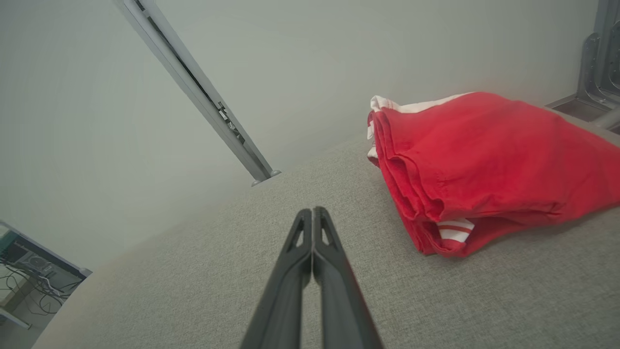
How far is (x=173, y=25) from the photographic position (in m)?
0.568

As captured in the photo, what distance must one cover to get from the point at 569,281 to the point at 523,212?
0.180 feet

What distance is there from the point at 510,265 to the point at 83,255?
142.7 centimetres

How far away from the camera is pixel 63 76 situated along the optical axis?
23.93 inches

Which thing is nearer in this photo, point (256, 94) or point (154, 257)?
point (154, 257)

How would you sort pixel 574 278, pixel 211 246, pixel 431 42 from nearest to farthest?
pixel 574 278
pixel 211 246
pixel 431 42

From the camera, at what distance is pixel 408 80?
64.7 cm

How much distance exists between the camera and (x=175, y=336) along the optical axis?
0.284 metres

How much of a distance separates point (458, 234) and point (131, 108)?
32.71 inches

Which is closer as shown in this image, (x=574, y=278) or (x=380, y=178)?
(x=574, y=278)

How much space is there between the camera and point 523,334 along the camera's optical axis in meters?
0.150

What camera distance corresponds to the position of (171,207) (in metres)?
0.875

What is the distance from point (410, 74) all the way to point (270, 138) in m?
0.434

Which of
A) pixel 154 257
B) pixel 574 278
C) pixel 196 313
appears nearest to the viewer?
pixel 574 278

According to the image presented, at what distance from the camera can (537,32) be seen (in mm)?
574

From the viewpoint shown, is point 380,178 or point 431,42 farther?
point 431,42

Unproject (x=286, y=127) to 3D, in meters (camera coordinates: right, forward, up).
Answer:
(-0.070, 0.726, 0.194)

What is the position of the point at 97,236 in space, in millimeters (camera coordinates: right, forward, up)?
(-859, 944, -185)

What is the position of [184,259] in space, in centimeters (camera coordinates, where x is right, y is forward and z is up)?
(-21.3, 40.5, -11.5)

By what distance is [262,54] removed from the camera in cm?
60.8

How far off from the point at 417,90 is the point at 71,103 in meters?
0.974

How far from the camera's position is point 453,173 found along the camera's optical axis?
0.182 meters

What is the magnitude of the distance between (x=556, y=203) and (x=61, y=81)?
1.003 meters
